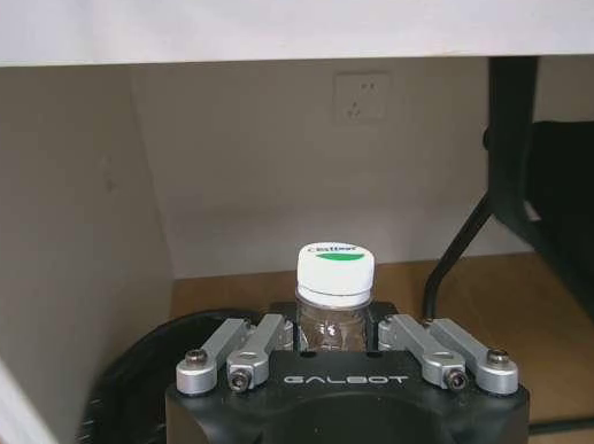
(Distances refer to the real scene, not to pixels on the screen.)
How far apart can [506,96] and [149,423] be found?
51.5 centimetres

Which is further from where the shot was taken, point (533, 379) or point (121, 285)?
point (533, 379)

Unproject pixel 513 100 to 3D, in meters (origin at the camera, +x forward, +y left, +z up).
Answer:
(0.429, -0.211, 0.119)

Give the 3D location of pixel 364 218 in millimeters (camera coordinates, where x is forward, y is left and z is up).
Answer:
(888, -134, 7)

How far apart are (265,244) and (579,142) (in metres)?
0.565

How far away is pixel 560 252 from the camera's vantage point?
0.433 m

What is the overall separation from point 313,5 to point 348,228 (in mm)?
743

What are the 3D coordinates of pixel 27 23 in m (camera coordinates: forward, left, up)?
(0.162, 0.098, 0.072)

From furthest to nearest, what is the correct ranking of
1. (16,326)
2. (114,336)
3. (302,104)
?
(302,104) → (114,336) → (16,326)

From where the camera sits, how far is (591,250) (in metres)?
0.410

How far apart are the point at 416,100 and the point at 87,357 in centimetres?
59.3

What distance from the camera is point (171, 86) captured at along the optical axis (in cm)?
66.8

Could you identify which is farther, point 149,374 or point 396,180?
point 396,180

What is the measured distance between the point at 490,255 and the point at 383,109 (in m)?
0.466

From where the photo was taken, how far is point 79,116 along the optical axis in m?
0.460

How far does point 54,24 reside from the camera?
0.164m

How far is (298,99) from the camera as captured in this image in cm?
70.4

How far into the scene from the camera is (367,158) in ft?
2.612

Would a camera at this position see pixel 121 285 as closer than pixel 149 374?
No

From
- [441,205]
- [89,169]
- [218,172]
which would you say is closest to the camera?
[89,169]

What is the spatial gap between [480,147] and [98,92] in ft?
2.084

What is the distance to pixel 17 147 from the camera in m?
0.339

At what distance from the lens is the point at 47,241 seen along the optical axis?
0.379 meters
